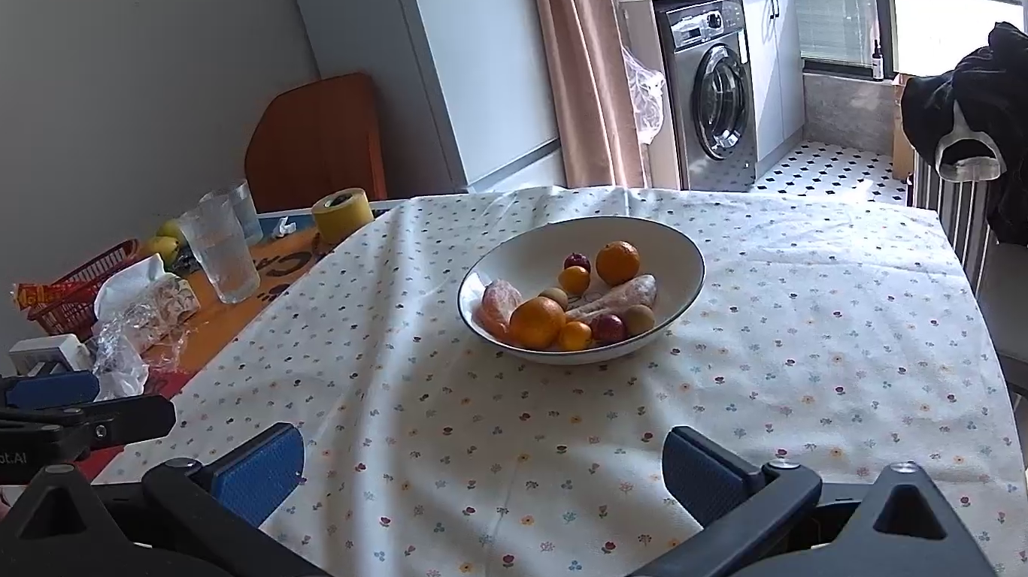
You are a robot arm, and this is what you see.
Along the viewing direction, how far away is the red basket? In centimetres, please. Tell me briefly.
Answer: Depth: 68.6cm.
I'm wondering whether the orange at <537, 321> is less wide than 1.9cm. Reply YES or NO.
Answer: NO
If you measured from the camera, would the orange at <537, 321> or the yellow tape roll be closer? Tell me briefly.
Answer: The orange, it seems.
